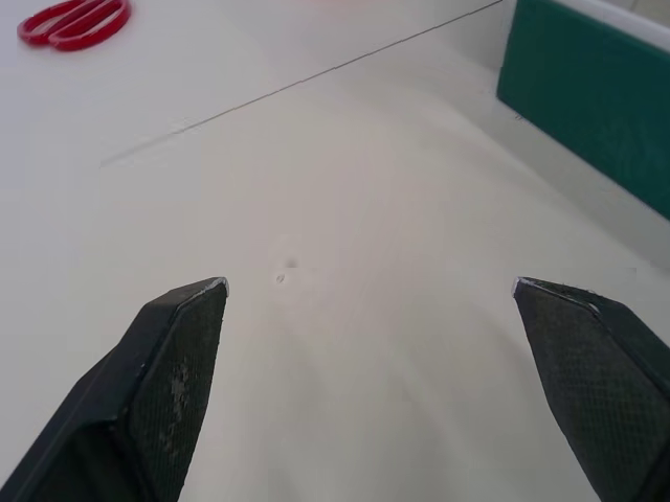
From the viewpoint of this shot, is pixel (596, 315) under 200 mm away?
yes
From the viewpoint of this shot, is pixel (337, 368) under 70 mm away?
no
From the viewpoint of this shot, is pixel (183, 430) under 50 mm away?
no
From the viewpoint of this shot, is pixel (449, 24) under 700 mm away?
yes
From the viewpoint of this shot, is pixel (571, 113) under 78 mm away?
no
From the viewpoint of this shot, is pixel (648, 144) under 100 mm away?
no
